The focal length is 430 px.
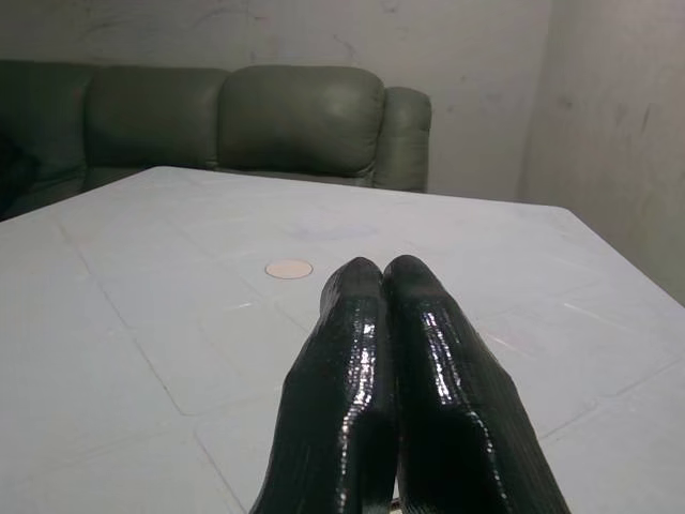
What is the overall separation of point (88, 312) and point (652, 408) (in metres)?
0.402

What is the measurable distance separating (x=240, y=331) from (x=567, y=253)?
406 mm

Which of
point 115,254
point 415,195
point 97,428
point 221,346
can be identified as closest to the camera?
point 97,428

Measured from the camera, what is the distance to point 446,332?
67 millimetres

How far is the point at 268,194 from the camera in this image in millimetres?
793

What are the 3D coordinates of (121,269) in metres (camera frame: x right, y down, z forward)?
(-0.211, 0.018, 0.418)

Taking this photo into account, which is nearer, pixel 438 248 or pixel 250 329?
pixel 250 329

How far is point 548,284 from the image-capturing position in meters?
0.436

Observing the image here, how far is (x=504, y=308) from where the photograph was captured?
0.383 m

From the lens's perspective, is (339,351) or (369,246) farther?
(369,246)

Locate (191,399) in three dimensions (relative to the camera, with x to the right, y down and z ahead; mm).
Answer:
(-88, 89, 256)

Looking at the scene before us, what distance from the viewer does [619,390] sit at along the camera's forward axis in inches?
11.10

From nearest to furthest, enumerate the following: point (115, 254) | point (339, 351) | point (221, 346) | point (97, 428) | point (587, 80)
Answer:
point (339, 351)
point (97, 428)
point (221, 346)
point (115, 254)
point (587, 80)

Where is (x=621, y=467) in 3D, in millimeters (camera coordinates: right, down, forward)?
(146, 113, 223)

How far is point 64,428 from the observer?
0.231 meters

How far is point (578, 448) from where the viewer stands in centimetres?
23.5

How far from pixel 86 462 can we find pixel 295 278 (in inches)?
9.15

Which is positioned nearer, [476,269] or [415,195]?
[476,269]

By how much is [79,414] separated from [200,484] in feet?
0.296

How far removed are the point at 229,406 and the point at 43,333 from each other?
6.38 inches

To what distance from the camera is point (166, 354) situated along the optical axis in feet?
0.969

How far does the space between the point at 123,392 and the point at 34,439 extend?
47mm

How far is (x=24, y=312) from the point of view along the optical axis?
336mm
